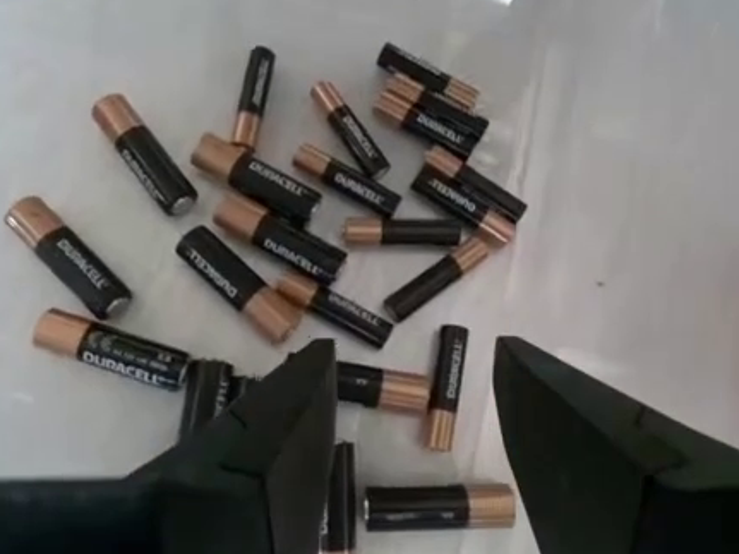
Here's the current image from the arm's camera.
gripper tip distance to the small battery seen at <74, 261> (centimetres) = 12.9
